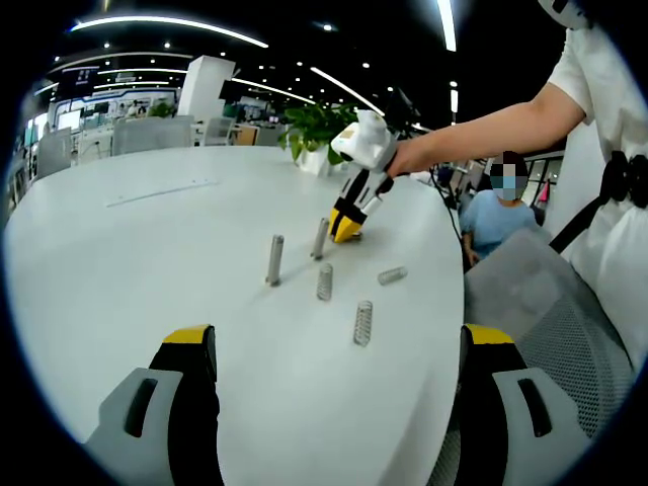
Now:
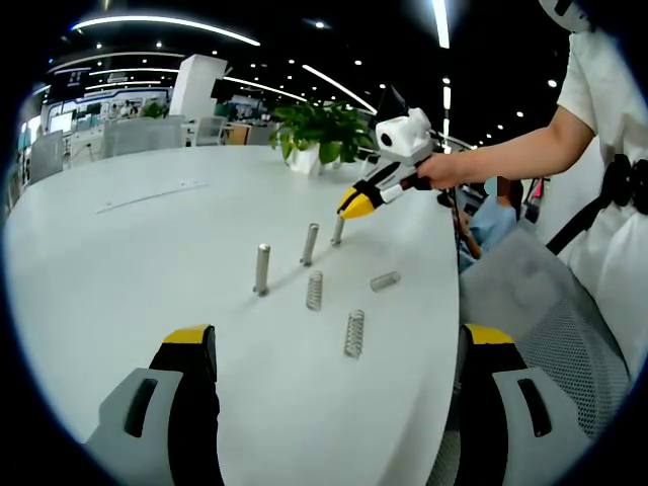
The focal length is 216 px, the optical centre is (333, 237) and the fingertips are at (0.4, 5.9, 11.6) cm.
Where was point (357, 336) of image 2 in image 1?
[366, 326]
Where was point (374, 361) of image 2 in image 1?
[381, 351]
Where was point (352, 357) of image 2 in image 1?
[361, 346]
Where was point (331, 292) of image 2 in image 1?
[341, 284]
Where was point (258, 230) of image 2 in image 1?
[268, 226]
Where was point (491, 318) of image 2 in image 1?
[495, 314]
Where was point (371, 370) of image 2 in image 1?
[378, 359]
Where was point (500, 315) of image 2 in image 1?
[504, 311]
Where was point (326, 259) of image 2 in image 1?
[336, 253]
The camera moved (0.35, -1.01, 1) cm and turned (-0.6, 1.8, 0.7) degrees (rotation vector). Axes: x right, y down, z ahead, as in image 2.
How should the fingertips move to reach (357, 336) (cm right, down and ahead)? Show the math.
Match in image 1: (366, 326)
Lens distortion: too large to triangulate
Depth by eye ≈ 19.1 cm
Right of the camera ≈ 2.3 cm
Down from the camera ≈ 9.6 cm
From the fingertips = (right, down, depth) - fingertips = (2.3, 9.6, 19.1) - (0.4, 5.9, 11.6) = (1.9, 3.7, 7.5) cm
Between the fingers? no
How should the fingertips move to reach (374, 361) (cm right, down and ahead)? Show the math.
Match in image 1: (381, 351)
Lens distortion: too large to triangulate
Depth by eye ≈ 17.3 cm
Right of the camera ≈ 3.7 cm
Down from the camera ≈ 11.6 cm
From the fingertips = (right, down, depth) - fingertips = (3.7, 11.6, 17.3) - (0.4, 5.9, 11.6) = (3.3, 5.7, 5.7) cm
Between the fingers? no
